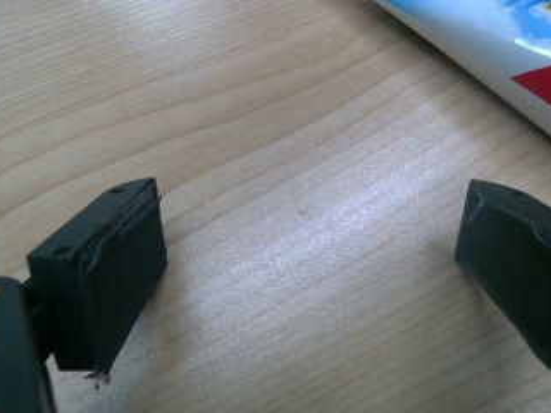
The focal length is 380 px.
What's the camera's distance to the surface at (274,81)? Measure in meters.

0.130 metres.

From where this photo was taken, how far away is the surface at (253,47)? Measure in meters.

0.137 metres.

Which has the larger distance to the camera, the surface at (100,283) or the surface at (150,98)?

The surface at (150,98).

Guess how far the surface at (11,88) is from the lens. Measure in meters.

0.130 metres.

Need depth of the surface at (269,169) from the camera. Measure in meters.

0.116 metres.

